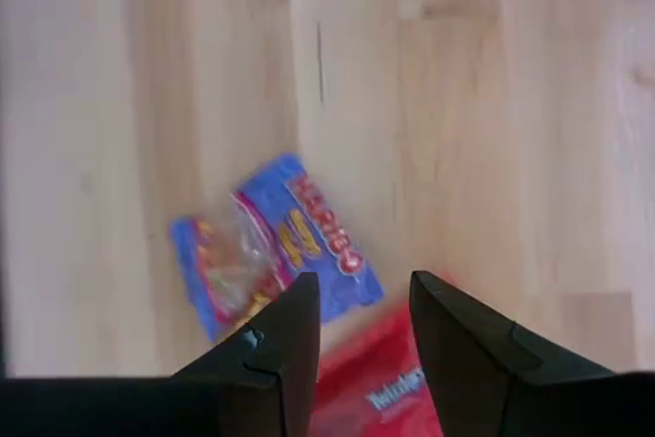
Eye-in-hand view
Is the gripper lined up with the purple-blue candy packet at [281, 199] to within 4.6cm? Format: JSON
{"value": true}

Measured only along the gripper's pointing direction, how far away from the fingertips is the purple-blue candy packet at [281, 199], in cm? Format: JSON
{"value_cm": 7.0}

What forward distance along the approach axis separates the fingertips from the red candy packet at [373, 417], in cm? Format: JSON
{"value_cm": 3.3}

